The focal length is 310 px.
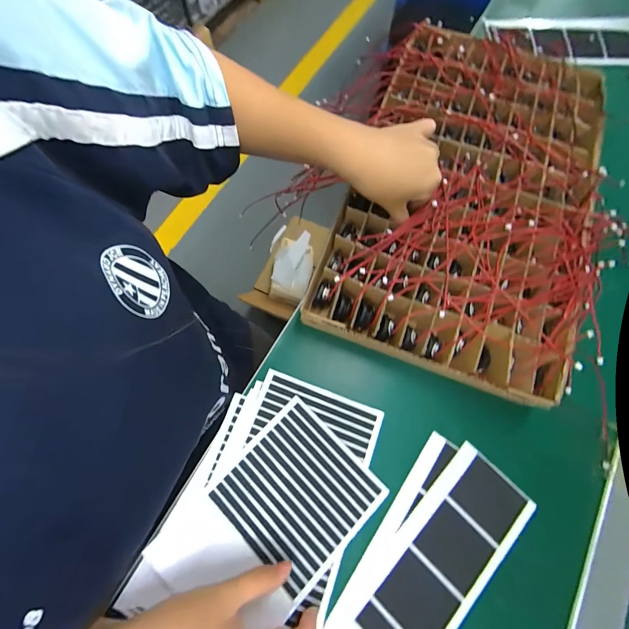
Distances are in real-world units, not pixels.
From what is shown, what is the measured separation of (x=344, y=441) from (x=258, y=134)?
0.30 metres

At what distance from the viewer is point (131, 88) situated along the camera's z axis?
0.20 metres

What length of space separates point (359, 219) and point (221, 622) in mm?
358

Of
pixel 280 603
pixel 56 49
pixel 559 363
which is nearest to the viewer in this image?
pixel 56 49

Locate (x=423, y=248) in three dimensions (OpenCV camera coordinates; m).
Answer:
(0.110, -0.066, 0.315)

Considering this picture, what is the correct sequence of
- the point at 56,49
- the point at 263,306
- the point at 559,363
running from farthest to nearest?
the point at 263,306 > the point at 559,363 > the point at 56,49

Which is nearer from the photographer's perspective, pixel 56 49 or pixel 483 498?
pixel 56 49

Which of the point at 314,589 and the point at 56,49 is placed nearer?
the point at 56,49

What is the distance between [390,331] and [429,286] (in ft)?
0.20

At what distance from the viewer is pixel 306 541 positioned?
0.907ft

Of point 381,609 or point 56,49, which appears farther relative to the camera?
point 381,609

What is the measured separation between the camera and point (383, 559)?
0.27m

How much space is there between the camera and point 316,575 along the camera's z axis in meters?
0.27

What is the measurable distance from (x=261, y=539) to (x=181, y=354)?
180mm

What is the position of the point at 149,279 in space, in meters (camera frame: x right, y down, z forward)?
(-0.111, -0.023, 0.210)

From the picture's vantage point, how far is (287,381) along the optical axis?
1.045ft

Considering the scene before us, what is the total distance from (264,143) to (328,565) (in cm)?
38.3

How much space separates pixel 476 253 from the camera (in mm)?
319

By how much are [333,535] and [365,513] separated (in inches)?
1.31

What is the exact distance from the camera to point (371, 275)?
12.47 inches

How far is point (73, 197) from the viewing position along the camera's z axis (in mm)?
163

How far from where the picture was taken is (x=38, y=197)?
0.15m

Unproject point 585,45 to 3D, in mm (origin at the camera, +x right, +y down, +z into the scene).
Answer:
(425, -422, 489)
